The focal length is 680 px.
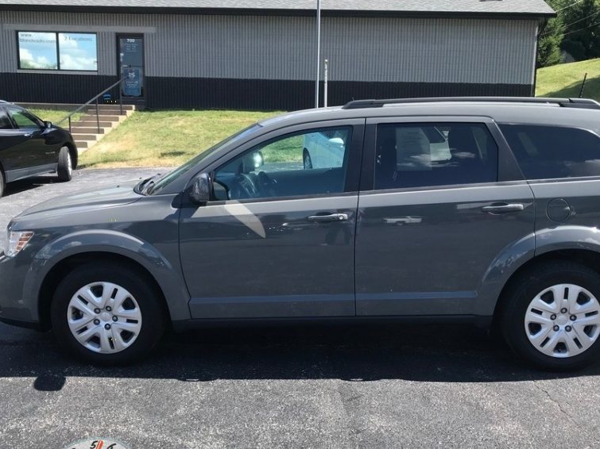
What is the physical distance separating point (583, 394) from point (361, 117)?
7.46 ft

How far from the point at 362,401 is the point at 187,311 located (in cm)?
131

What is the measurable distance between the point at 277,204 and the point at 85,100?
21.0 meters

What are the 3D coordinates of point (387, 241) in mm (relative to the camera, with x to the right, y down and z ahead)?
(565, 110, 4393)

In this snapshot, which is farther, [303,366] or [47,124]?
[47,124]

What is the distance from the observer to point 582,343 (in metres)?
4.40

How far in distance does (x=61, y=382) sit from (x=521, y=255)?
3066 mm

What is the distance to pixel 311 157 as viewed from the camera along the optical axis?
486cm

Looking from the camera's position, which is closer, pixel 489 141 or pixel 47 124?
pixel 489 141

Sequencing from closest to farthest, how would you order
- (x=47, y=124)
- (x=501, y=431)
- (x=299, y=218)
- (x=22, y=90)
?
1. (x=501, y=431)
2. (x=299, y=218)
3. (x=47, y=124)
4. (x=22, y=90)

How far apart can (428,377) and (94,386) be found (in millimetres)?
2147

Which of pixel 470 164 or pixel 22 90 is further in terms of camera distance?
pixel 22 90

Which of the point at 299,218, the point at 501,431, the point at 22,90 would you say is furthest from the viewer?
the point at 22,90

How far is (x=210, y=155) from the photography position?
469 cm

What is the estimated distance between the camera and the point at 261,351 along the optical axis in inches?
195

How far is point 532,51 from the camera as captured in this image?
74.1 feet

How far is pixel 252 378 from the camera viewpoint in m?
4.49

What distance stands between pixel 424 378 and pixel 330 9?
19.7 meters

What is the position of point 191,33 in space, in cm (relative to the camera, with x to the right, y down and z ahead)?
(-365, -643, 2321)

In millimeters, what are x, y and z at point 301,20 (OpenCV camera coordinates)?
(60, -6835, 22895)

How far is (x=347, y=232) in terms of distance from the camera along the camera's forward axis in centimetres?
439

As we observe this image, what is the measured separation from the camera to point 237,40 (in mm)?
23096

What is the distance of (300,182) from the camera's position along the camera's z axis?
15.1 feet
